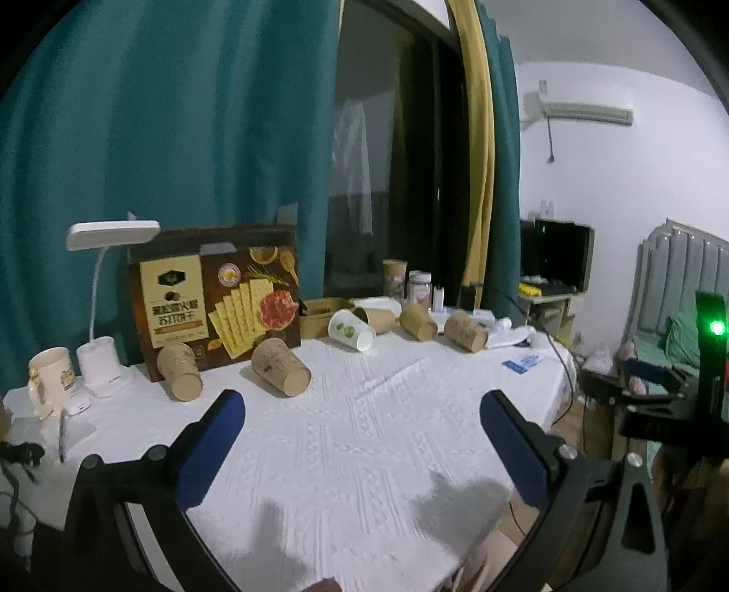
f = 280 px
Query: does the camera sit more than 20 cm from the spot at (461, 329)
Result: Yep
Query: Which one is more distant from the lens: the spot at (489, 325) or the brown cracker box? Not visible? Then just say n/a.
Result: The spot at (489, 325)
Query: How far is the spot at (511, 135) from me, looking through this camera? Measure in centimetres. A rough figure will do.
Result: 101 cm
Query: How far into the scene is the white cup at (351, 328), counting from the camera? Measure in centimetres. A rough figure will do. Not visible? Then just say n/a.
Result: 58 cm
